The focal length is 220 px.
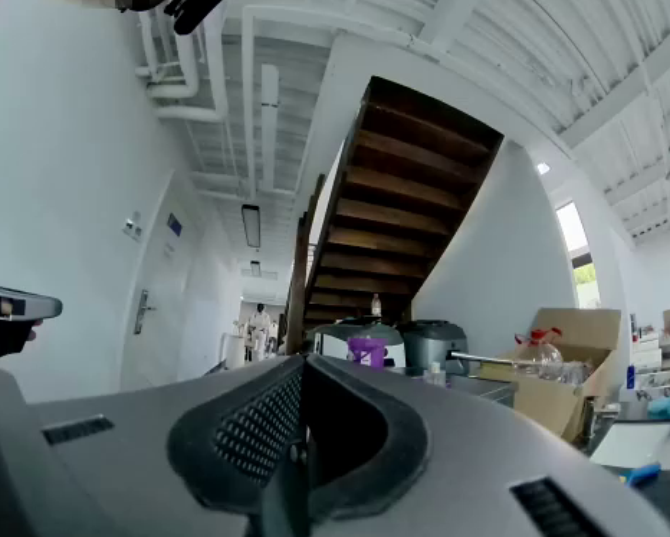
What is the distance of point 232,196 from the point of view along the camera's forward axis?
209.0 cm

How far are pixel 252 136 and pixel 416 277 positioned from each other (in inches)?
80.10

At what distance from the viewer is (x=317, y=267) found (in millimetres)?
1993

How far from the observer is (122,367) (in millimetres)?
1007

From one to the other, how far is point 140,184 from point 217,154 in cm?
98.6

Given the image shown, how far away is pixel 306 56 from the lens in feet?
3.357

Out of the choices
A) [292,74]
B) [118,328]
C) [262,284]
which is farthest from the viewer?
[262,284]

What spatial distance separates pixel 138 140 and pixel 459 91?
1996 mm

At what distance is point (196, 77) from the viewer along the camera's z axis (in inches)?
31.79

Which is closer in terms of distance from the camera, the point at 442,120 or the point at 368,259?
the point at 442,120

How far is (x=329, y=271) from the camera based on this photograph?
7.164 ft

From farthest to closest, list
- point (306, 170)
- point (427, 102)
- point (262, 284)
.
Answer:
1. point (262, 284)
2. point (306, 170)
3. point (427, 102)

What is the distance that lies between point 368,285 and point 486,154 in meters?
1.655

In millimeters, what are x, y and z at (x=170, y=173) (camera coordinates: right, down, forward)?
(-1288, -742, 1334)

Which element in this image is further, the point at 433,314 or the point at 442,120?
the point at 433,314

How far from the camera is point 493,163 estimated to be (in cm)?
156.1

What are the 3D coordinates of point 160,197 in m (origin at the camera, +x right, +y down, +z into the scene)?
(-1.291, -0.514, 1.266)

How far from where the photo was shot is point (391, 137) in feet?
4.750

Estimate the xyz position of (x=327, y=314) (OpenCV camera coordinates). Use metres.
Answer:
(-0.088, 0.544, 2.556)

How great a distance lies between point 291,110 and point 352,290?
176.6 centimetres

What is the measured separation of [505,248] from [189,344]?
11.160ft

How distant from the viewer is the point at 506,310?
1.466 meters
